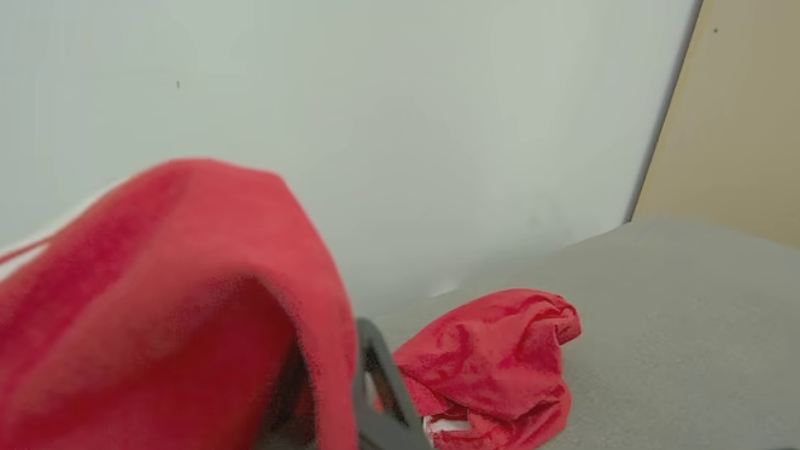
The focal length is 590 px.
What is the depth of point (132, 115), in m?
0.66
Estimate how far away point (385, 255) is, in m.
1.06
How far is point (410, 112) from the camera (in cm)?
95.7
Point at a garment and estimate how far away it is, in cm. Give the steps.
Pixel: (482, 364)
Edges: (470, 301), (534, 448)
Apparent size = √((534 − 470)² + (448 − 301)²) = 160 px
True size ≈ 16.1 cm
Depth = focal length × true size / apparent size = 590 × 16.1 / 160 = 59.4 cm
